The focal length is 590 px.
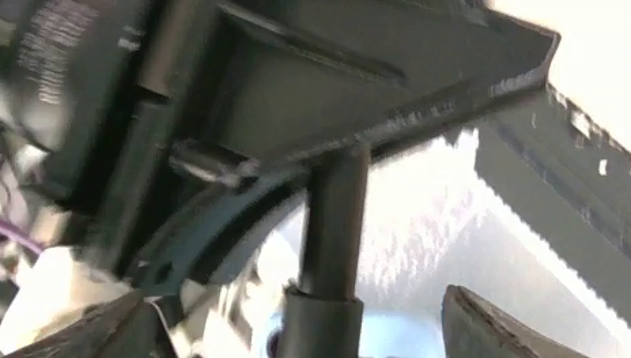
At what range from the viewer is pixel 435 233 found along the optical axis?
2.008 feet

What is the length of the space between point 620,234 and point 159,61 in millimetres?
416

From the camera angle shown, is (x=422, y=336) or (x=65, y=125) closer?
(x=65, y=125)

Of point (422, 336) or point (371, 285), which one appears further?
point (371, 285)

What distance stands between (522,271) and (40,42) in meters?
0.475

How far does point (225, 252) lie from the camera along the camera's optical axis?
0.586 ft

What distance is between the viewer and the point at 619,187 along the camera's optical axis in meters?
0.444

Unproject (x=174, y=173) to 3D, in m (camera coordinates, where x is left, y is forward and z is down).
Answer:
(0.036, 0.152, -0.001)

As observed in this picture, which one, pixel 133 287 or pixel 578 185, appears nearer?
pixel 133 287

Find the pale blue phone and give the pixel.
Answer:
(408, 338)

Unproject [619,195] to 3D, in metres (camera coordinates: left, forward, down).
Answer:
(-0.230, 0.446, 0.013)

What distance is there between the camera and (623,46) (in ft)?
1.350

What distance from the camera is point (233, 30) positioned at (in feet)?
0.498

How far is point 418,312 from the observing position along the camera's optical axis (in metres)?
0.679

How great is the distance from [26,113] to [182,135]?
5.4cm

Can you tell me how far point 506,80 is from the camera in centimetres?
14.4

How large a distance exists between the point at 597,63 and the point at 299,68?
35.1 cm

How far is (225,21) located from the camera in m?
0.149
